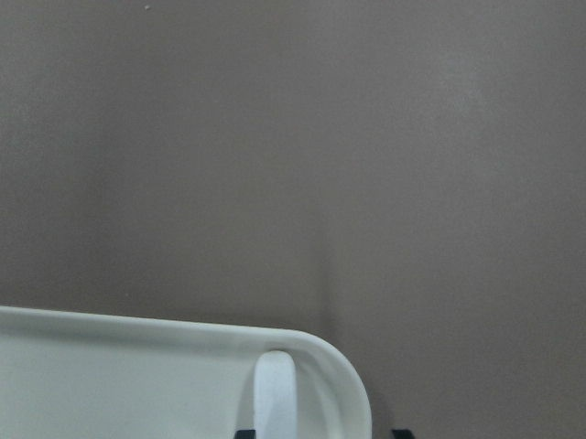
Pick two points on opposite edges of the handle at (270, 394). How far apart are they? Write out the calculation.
Actual span ≈ 1.8 cm
Edge pixels: (254, 394), (297, 394)
Span in pixels = 297 - 254 = 43 px
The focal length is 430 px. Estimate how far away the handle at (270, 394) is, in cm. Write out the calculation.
Depth = focal length × actual span / span in pixels = 430 × 1.8 / 43 = 18.0 cm
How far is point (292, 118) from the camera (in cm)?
23.5
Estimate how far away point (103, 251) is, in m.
0.203
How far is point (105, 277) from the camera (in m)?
0.200
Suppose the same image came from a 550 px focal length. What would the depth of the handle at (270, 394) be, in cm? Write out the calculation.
Depth = focal length × actual span / span in pixels = 550 × 1.8 / 43 = 23.0 cm
